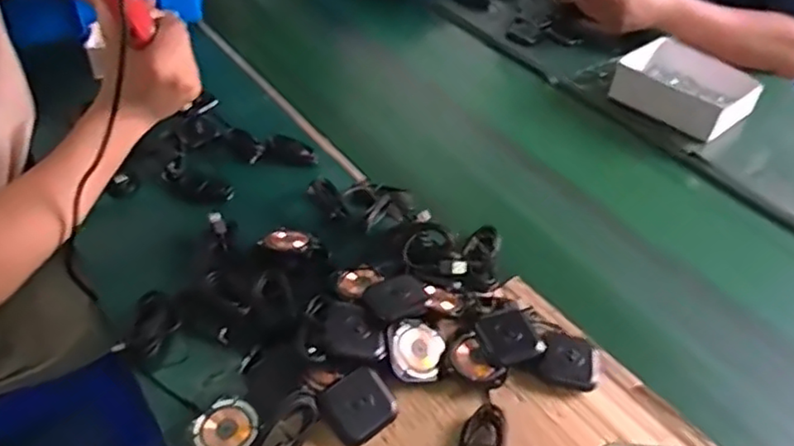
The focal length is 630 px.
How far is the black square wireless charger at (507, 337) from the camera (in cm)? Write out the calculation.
Edge pixels: (480, 351), (536, 331)
True span ≈ 5.7 cm
Span in pixels = √((536 − 480)² + (351 − 331)²) = 59 px
Distance from the camera = focal length × true span ÷ span in pixels = 630 × 5.7 ÷ 59 = 60.9 cm
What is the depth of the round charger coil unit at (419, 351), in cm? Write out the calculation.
Edge pixels: (416, 319), (416, 383)
True span ≈ 6.0 cm
Span in pixels = 383 − 319 = 64 px
Distance from the camera = focal length × true span ÷ span in pixels = 630 × 6.0 ÷ 64 = 59.1 cm
